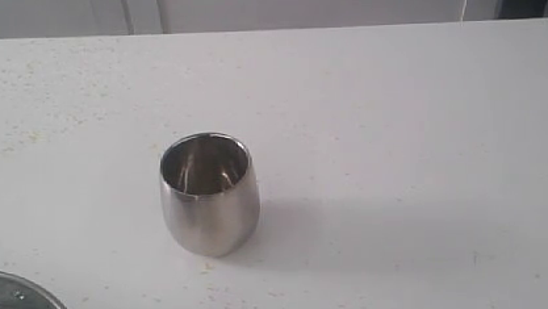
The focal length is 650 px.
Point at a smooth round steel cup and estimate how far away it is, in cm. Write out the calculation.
Position in the image: (206, 174)
Opposite edges: (199, 135), (219, 255)
Size in the image = √((219 - 199)² + (255 - 135)²) = 122 px
Real size ≈ 9.3 cm
Distance = focal length × real size / size in the image = 650 × 9.3 / 122 = 49.5 cm
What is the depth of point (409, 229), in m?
0.505
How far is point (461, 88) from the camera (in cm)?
61.9
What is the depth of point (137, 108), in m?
0.643
